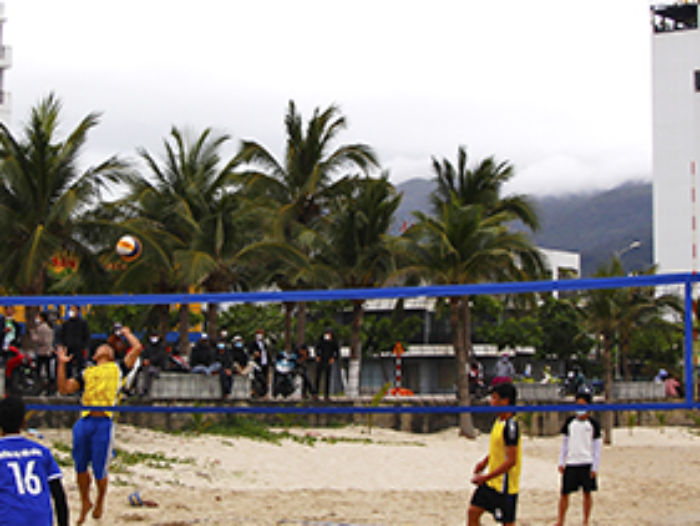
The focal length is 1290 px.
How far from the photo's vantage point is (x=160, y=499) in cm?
1552

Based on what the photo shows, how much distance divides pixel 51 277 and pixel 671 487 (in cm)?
1261

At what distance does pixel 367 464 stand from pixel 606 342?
1674cm

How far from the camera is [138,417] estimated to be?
2189cm

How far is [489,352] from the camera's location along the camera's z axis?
59.9 m

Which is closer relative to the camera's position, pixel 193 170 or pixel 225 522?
pixel 225 522

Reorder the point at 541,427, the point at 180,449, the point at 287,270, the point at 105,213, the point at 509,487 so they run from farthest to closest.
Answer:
the point at 541,427 → the point at 287,270 → the point at 105,213 → the point at 180,449 → the point at 509,487

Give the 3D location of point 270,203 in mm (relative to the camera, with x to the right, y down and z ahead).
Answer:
(-1909, -1426, 30709)

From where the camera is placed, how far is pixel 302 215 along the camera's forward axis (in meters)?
31.0

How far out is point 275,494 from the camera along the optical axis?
17221 mm

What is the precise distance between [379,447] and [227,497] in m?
9.34

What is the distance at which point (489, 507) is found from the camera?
9977 millimetres

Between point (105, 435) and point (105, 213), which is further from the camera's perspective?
point (105, 213)

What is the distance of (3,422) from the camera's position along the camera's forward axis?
21.6 feet

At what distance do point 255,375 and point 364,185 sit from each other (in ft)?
20.7

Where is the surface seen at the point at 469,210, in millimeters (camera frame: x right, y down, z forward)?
(2610, -1154, 28950)

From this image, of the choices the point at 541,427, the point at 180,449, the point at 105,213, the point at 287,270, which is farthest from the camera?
the point at 541,427

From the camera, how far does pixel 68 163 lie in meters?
23.0

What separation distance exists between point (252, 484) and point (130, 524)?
621 centimetres

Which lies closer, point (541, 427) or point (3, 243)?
point (3, 243)

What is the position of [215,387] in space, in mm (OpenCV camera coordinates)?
(-2289, 2123, 21795)

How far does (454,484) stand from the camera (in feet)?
68.9

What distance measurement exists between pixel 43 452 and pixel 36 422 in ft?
45.5
